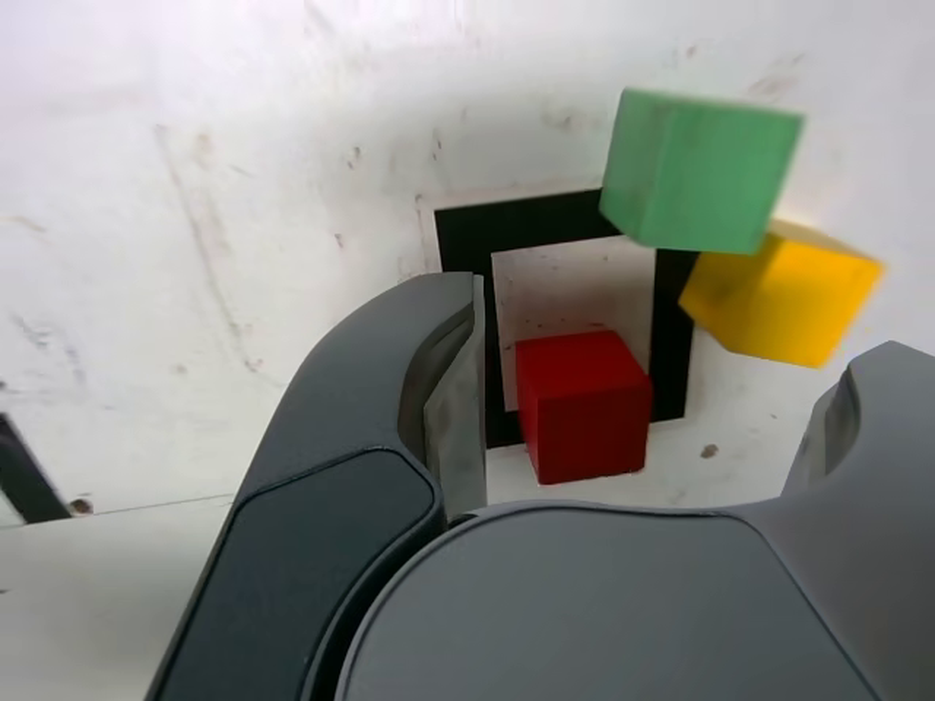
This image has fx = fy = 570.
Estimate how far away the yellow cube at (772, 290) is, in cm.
17.6
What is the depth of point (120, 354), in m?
0.20
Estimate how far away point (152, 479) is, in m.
0.23
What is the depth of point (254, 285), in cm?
19.7
